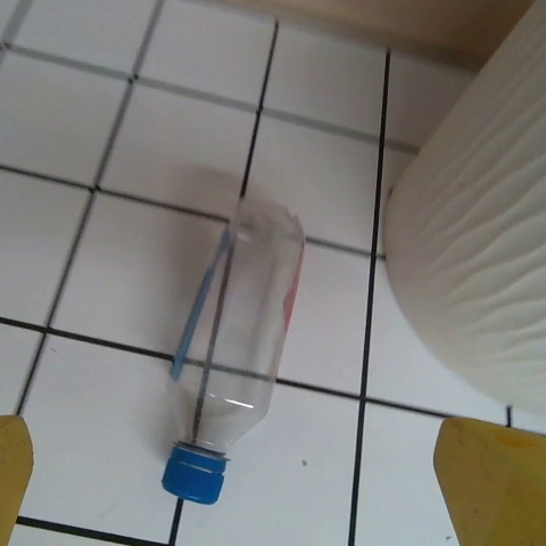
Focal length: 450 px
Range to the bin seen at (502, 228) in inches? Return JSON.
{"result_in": 8}

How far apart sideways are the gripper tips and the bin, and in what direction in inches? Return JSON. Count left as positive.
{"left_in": -5}

